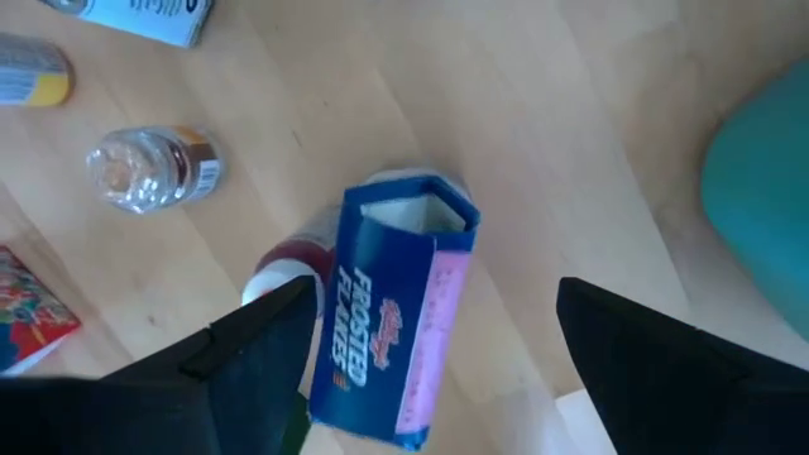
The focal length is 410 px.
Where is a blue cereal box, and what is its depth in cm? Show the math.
Location: (408, 215)
Opposite edges: (329, 289), (453, 319)
Apparent size = √((453 − 329)² + (319 − 289)²) = 128 px
True size ≈ 3.5 cm
Depth = focal length × true size ÷ apparent size = 410 × 3.5 ÷ 128 = 11.2 cm
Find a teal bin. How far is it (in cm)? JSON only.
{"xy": [756, 162], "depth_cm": 16.6}
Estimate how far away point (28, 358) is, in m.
0.24
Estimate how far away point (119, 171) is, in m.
0.18
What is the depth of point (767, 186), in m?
0.16
